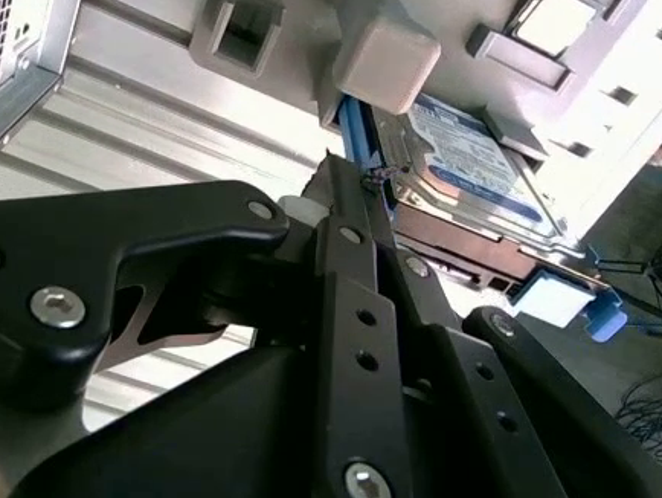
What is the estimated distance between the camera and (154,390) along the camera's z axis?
0.487m

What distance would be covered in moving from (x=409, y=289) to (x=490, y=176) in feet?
0.590

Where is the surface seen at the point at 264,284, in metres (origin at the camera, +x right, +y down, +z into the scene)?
(-0.012, 0.006, 0.109)

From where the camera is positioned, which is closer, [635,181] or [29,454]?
[29,454]

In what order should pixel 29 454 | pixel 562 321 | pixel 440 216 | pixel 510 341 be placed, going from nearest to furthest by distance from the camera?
pixel 29 454, pixel 510 341, pixel 440 216, pixel 562 321

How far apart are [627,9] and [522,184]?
0.410 feet

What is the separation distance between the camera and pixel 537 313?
0.251 meters

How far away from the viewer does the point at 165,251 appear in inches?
3.65

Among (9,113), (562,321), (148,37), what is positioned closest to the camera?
(562,321)

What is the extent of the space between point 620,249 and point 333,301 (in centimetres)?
151.6

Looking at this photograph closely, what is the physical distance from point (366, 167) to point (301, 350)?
0.537 feet

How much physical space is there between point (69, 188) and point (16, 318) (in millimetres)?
346

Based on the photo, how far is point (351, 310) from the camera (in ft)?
0.309

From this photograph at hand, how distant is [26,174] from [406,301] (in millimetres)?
338

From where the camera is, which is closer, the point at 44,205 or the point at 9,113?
the point at 44,205

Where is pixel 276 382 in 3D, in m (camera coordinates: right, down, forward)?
(-0.008, 0.018, 0.083)

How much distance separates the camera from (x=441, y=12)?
32.6 centimetres

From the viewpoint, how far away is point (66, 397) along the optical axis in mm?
72

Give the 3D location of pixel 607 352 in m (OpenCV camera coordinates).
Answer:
(0.728, 0.271, 1.635)

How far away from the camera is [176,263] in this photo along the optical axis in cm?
9.7

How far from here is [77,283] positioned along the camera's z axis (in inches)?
2.99

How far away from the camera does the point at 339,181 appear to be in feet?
0.486

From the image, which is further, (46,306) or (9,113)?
(9,113)
